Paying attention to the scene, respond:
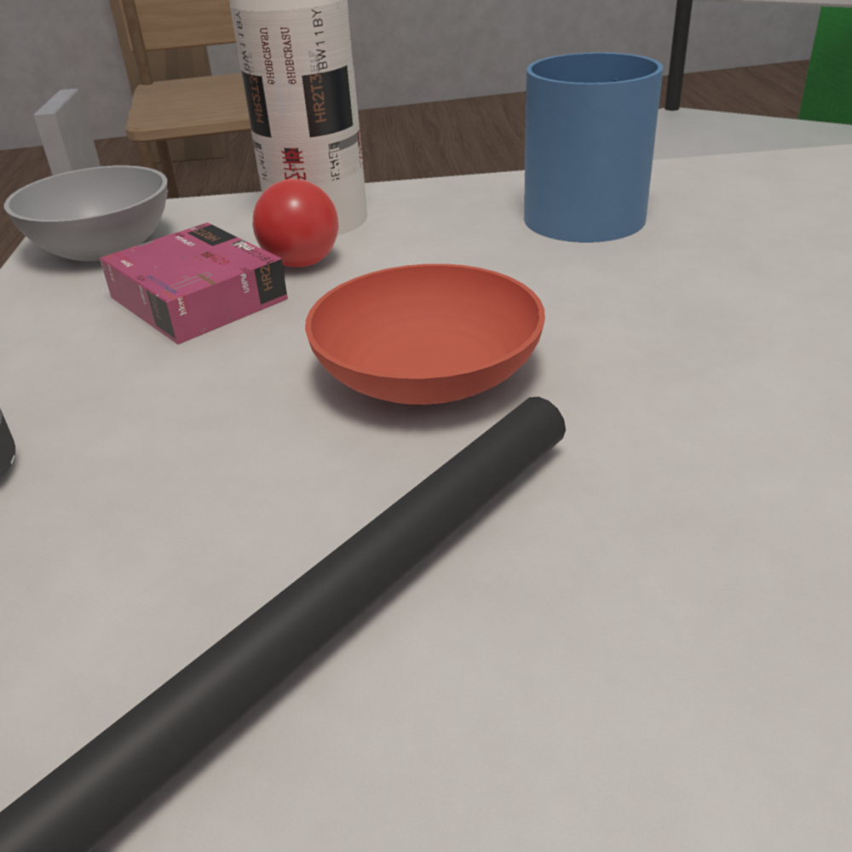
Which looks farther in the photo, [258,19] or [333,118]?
[333,118]

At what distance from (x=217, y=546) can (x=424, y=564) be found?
0.285 ft

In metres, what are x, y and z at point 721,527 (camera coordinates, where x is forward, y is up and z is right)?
(0.335, -0.041, 0.120)

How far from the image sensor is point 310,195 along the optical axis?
0.527 metres

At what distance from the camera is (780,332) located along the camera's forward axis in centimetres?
45.8

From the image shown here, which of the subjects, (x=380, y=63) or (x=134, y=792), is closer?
(x=134, y=792)

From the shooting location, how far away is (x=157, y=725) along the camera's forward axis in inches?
9.63

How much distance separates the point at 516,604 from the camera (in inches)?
12.12

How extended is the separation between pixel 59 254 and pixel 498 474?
1.273ft

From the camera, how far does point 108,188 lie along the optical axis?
628 mm

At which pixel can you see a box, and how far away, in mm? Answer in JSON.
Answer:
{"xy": [194, 280], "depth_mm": 484}

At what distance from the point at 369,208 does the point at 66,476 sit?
1.132 feet

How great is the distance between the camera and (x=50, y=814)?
8.81 inches

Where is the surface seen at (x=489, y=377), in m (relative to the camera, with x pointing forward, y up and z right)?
(0.386, 0.023, 0.030)

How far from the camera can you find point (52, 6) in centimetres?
299.3

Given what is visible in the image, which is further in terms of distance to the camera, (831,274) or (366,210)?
(366,210)

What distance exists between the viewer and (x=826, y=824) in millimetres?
235

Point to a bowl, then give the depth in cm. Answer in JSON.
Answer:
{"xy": [425, 331], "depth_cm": 47.0}

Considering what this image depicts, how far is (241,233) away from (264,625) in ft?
1.346
